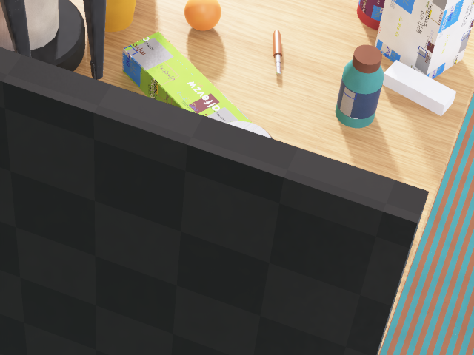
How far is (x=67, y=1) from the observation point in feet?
4.660

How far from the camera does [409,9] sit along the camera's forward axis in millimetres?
1380

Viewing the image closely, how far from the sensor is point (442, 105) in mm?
1388

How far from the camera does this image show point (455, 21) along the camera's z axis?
1380 mm

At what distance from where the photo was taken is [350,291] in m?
0.609

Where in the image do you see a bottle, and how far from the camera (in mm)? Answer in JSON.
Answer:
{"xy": [360, 88], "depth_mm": 1331}

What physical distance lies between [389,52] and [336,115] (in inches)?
4.56

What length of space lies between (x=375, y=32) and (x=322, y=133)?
0.179m

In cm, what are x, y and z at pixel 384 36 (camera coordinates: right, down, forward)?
(16.9, -16.2, 143.6)

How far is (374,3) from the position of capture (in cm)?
145.5

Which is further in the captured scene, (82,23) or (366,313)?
(82,23)

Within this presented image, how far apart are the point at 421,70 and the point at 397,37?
0.046 m

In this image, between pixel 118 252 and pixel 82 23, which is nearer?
pixel 118 252

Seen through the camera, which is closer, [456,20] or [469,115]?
[456,20]

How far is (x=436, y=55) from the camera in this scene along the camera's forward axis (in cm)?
140.1

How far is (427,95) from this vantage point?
139.4 cm

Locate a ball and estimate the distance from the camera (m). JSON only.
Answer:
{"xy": [202, 13], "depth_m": 1.426}

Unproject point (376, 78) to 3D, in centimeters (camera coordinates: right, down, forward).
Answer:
(14.8, -10.6, 132.9)

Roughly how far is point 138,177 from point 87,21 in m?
0.451
